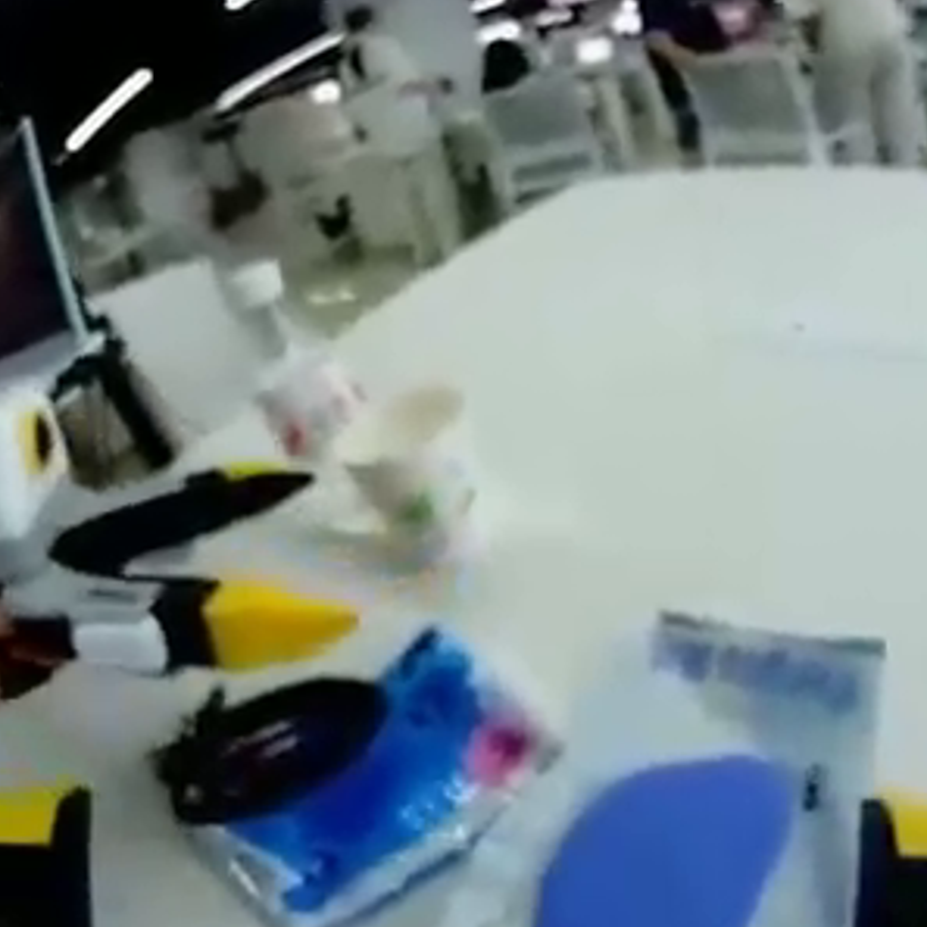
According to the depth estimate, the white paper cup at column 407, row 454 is 32 cm from the camera.
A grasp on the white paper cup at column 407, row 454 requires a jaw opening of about 6 cm.
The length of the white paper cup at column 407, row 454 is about 9 cm.
